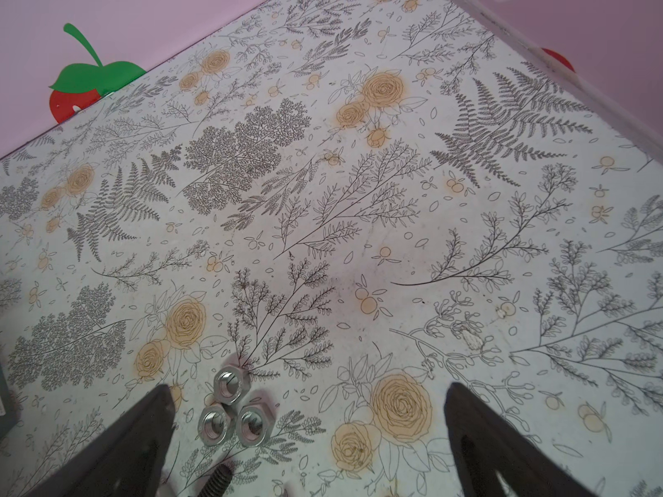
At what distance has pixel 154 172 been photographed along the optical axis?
0.989ft

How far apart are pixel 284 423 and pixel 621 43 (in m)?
0.416

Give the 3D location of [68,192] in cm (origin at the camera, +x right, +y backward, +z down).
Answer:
(-32.3, -31.3, -6.4)

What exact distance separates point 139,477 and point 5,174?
1.631 ft

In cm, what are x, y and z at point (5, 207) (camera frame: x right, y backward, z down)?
(-41.9, -32.2, -4.9)

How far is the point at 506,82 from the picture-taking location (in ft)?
0.879

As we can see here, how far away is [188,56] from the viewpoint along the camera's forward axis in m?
0.360

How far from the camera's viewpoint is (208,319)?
235 mm

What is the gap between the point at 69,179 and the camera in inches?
12.59

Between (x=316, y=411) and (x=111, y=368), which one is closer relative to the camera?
(x=316, y=411)

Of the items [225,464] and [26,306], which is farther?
[26,306]

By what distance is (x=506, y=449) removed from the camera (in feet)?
0.236

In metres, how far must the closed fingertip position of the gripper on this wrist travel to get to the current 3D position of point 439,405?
0.133

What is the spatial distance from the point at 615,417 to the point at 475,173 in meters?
0.170

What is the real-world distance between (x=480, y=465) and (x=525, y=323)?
0.147m

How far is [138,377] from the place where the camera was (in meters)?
0.228

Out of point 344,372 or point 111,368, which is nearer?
point 344,372

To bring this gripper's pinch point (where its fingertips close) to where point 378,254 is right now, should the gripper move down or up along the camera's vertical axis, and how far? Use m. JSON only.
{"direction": "up", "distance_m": 0.045}

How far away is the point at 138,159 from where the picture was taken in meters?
0.312

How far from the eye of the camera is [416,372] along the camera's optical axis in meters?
0.201

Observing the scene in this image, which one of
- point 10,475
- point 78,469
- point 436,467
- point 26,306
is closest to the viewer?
point 78,469

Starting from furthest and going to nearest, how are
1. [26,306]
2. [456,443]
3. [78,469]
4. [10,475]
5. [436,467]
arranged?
[26,306] > [10,475] > [436,467] > [456,443] > [78,469]

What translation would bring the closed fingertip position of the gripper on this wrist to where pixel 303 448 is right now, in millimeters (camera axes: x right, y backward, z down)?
(-13, -99, 81)

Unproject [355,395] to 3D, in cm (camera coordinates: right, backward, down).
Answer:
(1.6, -20.1, 9.7)

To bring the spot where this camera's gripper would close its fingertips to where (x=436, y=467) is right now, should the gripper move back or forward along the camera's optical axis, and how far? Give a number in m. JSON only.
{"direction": "forward", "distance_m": 0.087}

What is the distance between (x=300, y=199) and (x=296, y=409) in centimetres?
16.3

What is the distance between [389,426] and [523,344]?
103mm
